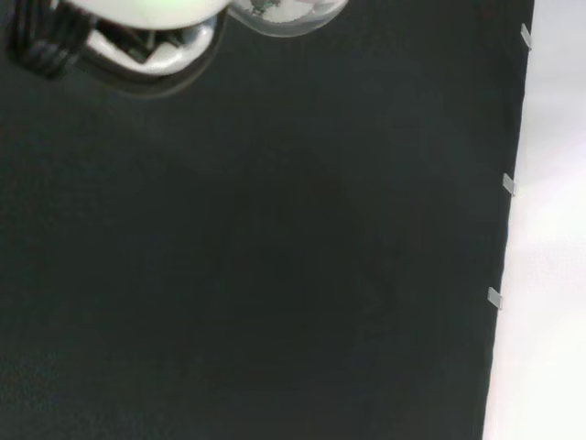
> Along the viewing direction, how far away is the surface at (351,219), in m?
0.504 metres.
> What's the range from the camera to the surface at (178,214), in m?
Depth: 0.357 metres.
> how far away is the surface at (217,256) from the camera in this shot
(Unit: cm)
I'd say 38.0 centimetres.
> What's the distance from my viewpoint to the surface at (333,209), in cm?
48.4 centimetres or so.
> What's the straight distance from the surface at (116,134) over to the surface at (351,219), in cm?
roughly 24.0 centimetres
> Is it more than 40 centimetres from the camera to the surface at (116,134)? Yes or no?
no
